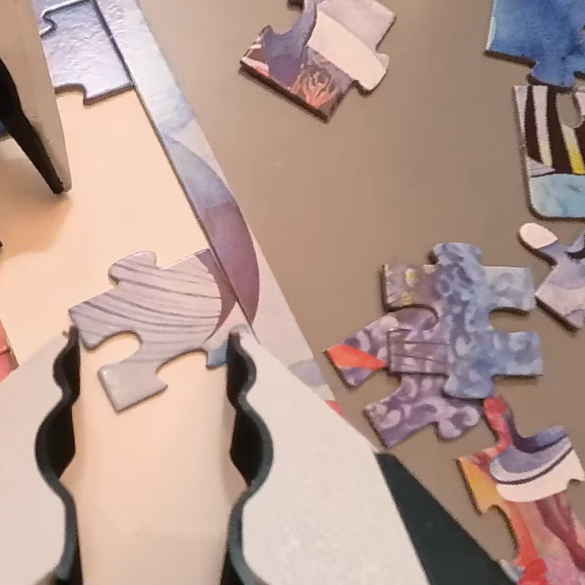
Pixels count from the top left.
Input: Tell me: the surface at column 539, row 0 or the surface at column 521, row 425, which is nearer the camera?
Output: The surface at column 521, row 425
Input: For the log: distance between the surface at column 422, row 364 and the surface at column 539, row 0?
Output: 137 mm
Input: how far is it the surface at column 356, row 196 to the surface at column 521, row 425
Output: 86 mm
Input: From where this photo was taken, how far away is the surface at column 422, row 364?
Output: 173 mm
Input: For this image, determine the depth of the surface at column 356, row 196.
Output: 188 mm
Input: i need the depth for the surface at column 156, row 252
Output: 162 mm
